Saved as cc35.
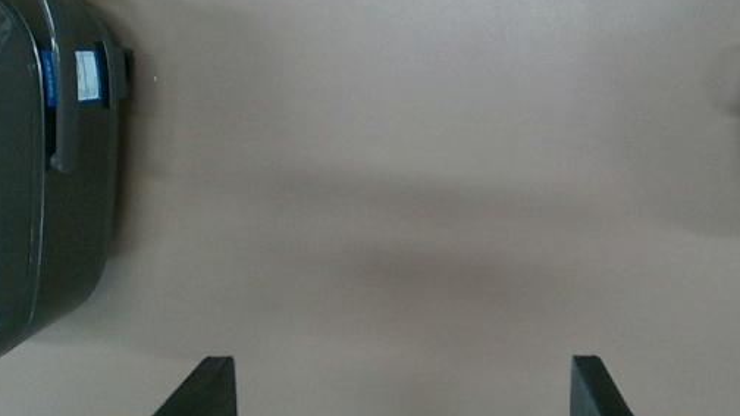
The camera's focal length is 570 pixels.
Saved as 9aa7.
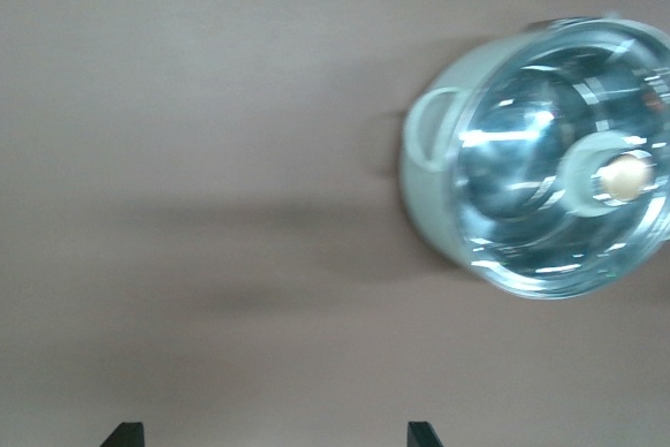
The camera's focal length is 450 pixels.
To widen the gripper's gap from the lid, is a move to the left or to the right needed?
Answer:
left
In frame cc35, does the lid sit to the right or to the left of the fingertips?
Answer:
left
